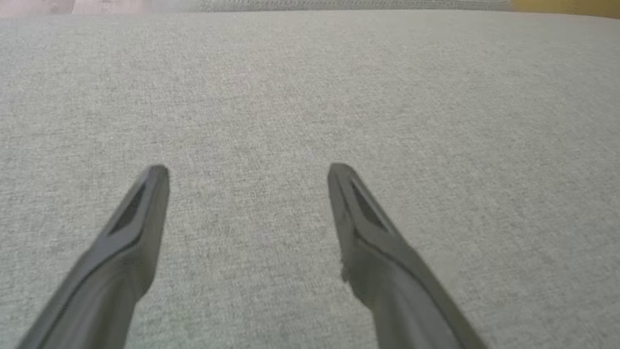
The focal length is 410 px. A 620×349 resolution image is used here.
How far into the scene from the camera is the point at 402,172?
204 millimetres

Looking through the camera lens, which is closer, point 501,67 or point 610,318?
point 610,318

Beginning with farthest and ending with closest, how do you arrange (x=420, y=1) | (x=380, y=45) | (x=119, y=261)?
(x=420, y=1)
(x=380, y=45)
(x=119, y=261)

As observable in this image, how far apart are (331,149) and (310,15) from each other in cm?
20.5

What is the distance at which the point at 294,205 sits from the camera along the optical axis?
0.17 metres

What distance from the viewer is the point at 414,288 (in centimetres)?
7.6

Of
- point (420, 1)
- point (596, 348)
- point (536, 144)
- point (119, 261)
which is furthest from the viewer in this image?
point (420, 1)

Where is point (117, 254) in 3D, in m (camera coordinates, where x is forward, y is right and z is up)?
(0.073, -0.035, -0.015)

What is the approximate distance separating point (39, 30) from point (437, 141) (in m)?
0.29

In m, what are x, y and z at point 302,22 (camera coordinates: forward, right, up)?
(0.343, -0.007, 0.130)

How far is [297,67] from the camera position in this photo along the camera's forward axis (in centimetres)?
26.4

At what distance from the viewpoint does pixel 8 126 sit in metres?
0.18

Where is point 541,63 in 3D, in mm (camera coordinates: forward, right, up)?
(334, 175, 86)

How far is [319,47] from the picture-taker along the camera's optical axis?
29.7 centimetres

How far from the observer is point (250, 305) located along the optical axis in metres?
0.14

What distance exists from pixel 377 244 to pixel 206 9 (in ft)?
1.75

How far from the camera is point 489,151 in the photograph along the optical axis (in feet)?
0.75

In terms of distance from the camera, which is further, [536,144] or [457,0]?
[457,0]

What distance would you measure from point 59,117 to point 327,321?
0.16m

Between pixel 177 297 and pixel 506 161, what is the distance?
176 mm

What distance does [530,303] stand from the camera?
6.53 inches

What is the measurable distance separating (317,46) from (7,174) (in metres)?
0.22

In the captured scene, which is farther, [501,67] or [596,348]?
[501,67]
